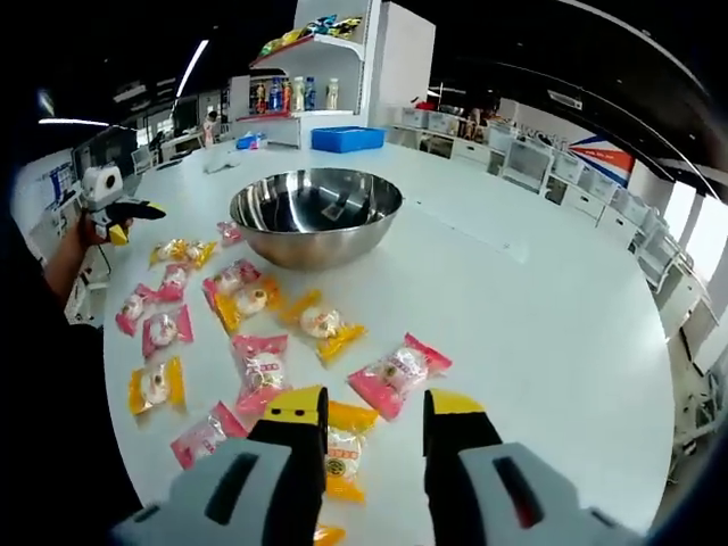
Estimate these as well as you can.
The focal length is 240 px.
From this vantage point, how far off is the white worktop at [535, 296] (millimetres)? 284 millimetres or so.
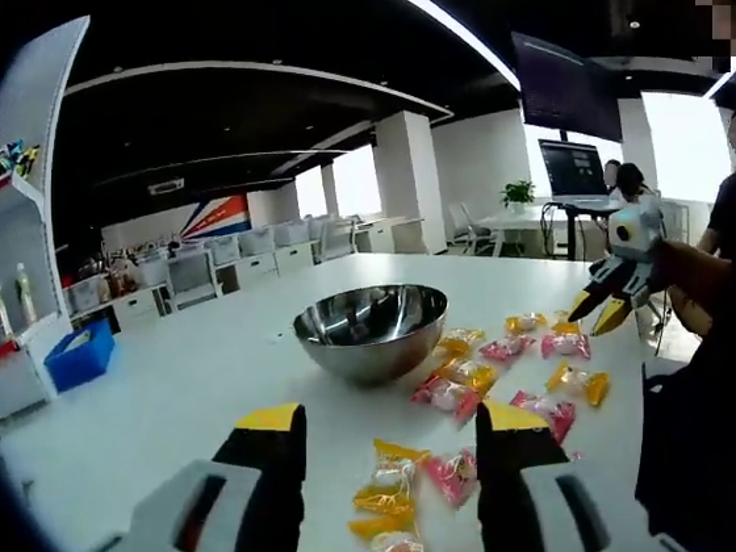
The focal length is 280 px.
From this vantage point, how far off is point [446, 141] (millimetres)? 4696 millimetres or so.
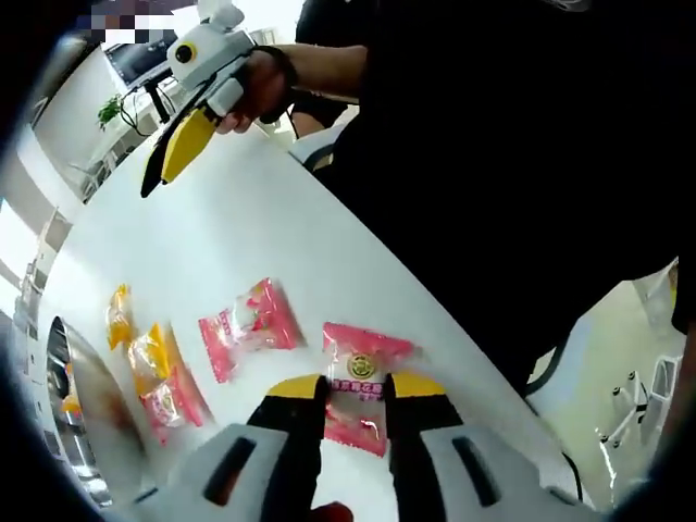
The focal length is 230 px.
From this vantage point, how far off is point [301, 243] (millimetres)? 176 millimetres or so.
